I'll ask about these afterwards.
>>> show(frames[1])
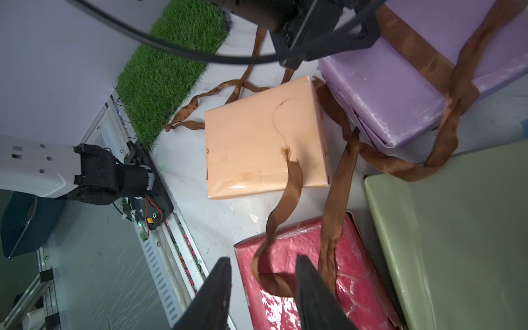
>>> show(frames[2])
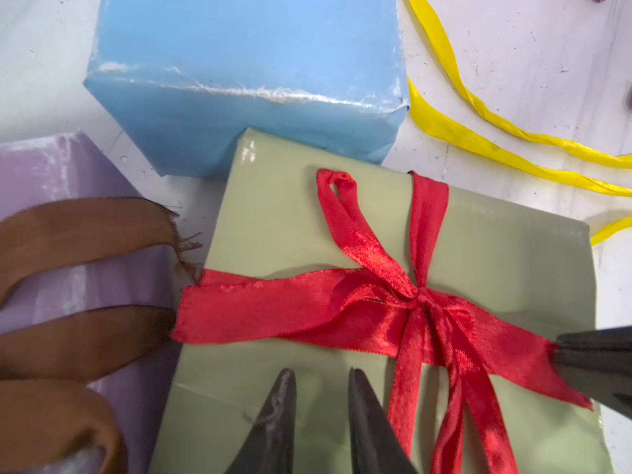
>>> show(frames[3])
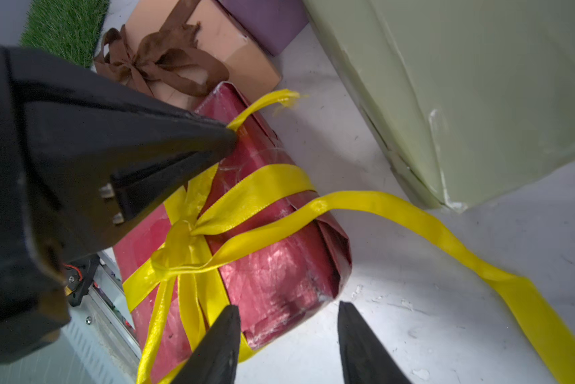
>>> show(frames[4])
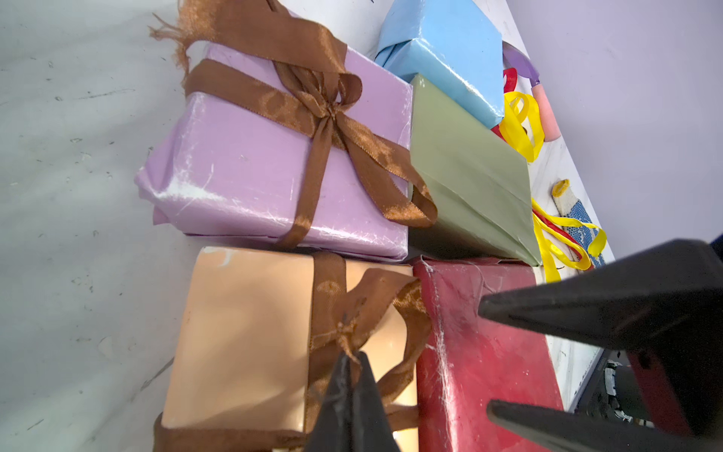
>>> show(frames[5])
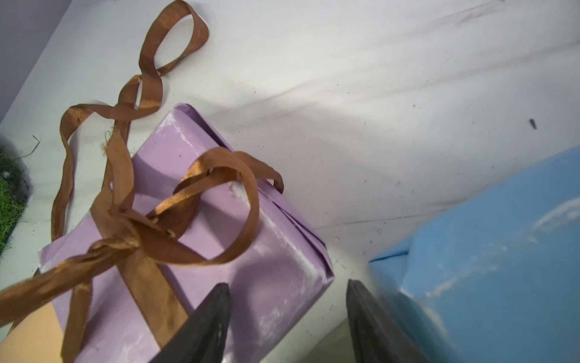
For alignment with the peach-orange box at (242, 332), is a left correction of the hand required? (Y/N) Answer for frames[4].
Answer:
Y
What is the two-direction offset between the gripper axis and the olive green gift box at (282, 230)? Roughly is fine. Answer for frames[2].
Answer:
2 cm left and 4 cm up
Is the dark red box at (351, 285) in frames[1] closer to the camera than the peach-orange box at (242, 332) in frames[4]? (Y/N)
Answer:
N
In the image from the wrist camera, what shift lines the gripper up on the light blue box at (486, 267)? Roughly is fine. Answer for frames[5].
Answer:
7 cm right and 3 cm up
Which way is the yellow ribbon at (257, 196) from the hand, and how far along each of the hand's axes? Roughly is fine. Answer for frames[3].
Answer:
2 cm left, 3 cm up and 4 cm forward
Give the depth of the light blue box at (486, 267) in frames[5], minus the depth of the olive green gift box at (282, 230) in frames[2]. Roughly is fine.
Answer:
-4 cm
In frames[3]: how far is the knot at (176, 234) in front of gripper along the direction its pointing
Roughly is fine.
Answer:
4 cm
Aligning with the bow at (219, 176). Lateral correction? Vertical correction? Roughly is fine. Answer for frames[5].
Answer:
3 cm left and 4 cm up
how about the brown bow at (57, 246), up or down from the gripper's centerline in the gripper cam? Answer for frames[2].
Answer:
up
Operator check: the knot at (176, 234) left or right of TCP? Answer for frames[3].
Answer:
left
